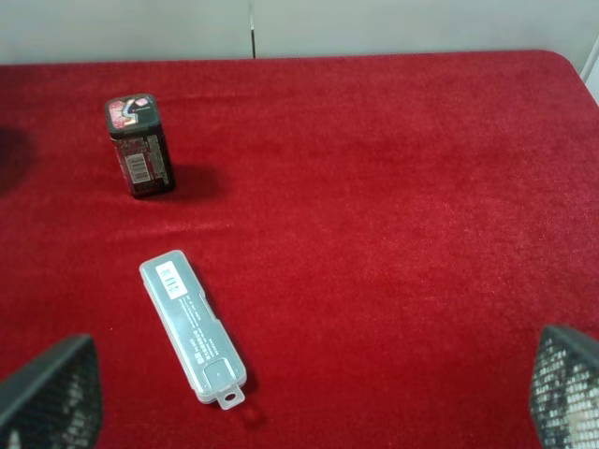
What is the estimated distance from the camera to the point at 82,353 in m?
0.113

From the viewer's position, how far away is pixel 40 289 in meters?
0.434

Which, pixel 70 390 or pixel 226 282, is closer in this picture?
pixel 70 390

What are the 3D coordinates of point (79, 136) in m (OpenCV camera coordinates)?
(-0.211, -0.089, 0.550)

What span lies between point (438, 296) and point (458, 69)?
312 millimetres

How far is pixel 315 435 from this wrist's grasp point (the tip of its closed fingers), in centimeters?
25.9

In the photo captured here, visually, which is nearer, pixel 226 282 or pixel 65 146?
pixel 226 282

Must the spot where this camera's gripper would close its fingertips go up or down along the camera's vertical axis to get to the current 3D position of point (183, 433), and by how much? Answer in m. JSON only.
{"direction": "down", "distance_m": 0.099}

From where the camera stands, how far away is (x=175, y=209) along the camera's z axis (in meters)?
0.491

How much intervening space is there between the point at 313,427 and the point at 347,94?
0.359 meters

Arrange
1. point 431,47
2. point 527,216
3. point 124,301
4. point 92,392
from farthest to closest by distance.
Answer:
point 431,47
point 527,216
point 124,301
point 92,392

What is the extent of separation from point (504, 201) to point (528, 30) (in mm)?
263

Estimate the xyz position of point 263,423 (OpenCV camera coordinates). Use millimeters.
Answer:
(-22, 125, 363)

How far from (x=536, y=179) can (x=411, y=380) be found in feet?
0.804

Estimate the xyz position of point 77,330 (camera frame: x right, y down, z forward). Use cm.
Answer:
(-15.3, 7.1, 39.5)

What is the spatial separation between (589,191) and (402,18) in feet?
0.880

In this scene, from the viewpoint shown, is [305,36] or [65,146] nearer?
[65,146]

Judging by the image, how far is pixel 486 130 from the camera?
0.564 m

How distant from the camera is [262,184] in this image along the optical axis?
50.8 cm

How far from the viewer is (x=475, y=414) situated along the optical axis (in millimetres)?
368

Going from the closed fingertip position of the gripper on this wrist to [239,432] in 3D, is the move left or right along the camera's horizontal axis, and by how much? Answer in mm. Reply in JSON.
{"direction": "left", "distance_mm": 41}

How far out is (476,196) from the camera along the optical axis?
503 mm

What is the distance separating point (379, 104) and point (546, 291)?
256 mm

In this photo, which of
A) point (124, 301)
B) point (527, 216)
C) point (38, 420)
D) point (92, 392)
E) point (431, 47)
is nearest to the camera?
point (38, 420)

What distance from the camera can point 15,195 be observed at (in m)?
0.499

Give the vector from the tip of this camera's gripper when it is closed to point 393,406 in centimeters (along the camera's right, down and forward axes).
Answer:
(5.8, 8.6, 25.2)

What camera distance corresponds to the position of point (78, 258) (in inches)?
17.90
